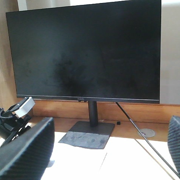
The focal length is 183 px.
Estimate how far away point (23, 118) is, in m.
0.53
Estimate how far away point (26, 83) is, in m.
0.71
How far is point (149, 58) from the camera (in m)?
0.58
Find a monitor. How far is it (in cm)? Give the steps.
Pixel: (85, 52)
Opposite edges: (13, 73), (160, 59)
Span in the image = √((160 - 13)² + (73 - 59)²) = 148 px
True span ≈ 54.3 cm
Depth = focal length · true span / span in the image = 183 · 54.3 / 148 = 67.1 cm
